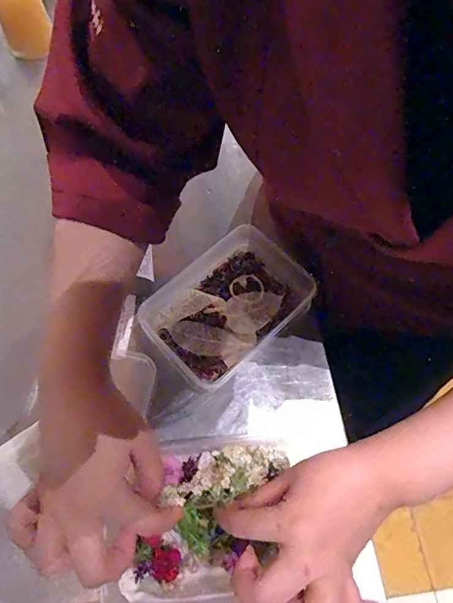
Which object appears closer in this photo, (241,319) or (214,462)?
(214,462)

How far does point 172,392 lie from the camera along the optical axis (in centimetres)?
46.0

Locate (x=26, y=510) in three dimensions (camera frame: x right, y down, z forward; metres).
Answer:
(-0.135, 0.142, 0.288)

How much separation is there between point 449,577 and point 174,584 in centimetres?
109.4

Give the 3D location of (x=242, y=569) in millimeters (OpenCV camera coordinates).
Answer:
(11, 181, 288)

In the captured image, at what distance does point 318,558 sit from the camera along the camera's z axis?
0.275 metres

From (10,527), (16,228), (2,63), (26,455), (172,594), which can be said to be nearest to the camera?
(10,527)

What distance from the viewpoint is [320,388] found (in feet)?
1.546

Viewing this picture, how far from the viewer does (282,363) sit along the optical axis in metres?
0.482

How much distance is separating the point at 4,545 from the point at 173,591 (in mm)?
168

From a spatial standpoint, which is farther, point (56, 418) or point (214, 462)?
point (56, 418)

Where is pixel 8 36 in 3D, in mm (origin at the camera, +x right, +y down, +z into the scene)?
(-353, -430, 692)

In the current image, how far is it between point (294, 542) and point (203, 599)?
4.15 inches

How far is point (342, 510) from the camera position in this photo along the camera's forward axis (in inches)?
11.39

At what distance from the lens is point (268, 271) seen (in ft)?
1.640

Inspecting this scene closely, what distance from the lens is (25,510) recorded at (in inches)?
11.34

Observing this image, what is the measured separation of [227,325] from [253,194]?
0.665 feet

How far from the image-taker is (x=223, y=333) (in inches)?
18.40

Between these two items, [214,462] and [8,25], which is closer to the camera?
[214,462]

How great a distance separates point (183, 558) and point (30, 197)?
19.65 inches

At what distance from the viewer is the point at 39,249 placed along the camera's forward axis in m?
0.550

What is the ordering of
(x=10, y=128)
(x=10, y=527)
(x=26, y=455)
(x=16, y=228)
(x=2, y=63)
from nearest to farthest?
1. (x=10, y=527)
2. (x=26, y=455)
3. (x=16, y=228)
4. (x=10, y=128)
5. (x=2, y=63)

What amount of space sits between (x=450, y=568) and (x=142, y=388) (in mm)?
1121
